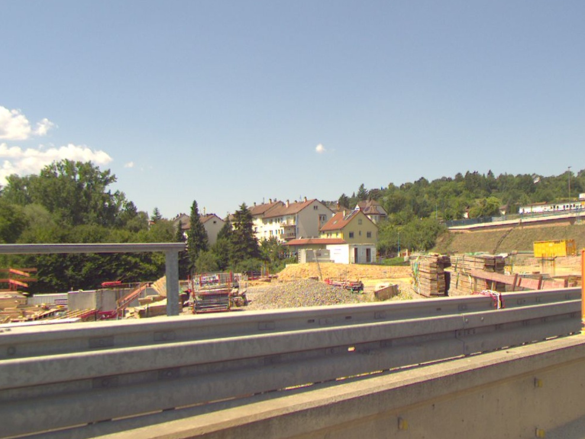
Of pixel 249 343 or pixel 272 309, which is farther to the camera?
pixel 272 309

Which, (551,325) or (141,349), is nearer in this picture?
(551,325)

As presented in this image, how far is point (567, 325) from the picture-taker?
5.61 meters

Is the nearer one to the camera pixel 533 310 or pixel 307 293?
pixel 533 310

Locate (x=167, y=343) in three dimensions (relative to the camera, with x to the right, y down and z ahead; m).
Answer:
(-5.01, 4.75, 23.27)

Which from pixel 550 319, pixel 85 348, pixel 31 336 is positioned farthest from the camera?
pixel 85 348

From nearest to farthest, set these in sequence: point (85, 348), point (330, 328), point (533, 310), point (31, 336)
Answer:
point (533, 310) < point (31, 336) < point (85, 348) < point (330, 328)

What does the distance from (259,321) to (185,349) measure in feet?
11.1

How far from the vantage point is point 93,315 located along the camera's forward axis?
110 ft

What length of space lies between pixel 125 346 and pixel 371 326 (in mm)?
9569

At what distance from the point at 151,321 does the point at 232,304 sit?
4483mm

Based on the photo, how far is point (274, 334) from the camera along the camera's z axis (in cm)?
2431

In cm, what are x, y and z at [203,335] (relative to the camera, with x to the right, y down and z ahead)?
(-367, 456, 2393)

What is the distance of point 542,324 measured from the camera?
17.5 feet

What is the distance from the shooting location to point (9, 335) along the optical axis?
17.4 meters

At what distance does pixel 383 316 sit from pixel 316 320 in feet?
9.61

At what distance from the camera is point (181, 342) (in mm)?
23517

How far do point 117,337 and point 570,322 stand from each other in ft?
67.2

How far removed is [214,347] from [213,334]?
71 centimetres

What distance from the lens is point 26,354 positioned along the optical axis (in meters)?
17.6

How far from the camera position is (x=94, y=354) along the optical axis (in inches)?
881

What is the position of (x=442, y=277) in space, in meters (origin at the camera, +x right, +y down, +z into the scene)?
(6.13, 2.28, 23.95)

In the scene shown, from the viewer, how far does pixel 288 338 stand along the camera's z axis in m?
24.2
